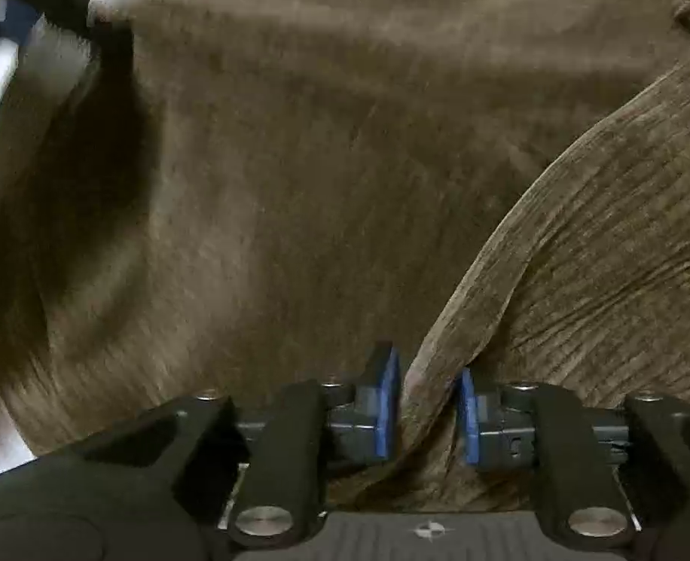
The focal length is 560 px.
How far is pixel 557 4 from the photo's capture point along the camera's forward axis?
26.4 centimetres

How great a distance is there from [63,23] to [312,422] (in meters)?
0.203

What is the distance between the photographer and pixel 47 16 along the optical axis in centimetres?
19.1

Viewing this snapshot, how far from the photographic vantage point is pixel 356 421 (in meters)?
0.094

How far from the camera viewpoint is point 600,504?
5.8cm

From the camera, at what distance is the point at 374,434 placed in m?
0.093

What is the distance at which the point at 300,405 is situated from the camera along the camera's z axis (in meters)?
0.092

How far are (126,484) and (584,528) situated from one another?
0.056 m

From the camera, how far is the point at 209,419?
0.086 m

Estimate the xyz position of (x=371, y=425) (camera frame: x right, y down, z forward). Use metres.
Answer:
(0.004, 0.024, 0.094)

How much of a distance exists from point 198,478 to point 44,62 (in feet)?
0.797

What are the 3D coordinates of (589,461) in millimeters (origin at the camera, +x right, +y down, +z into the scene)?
(32, 25, 68)

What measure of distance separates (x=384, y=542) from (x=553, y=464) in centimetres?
2.6

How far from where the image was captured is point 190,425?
0.084 meters

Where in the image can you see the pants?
(325, 142)
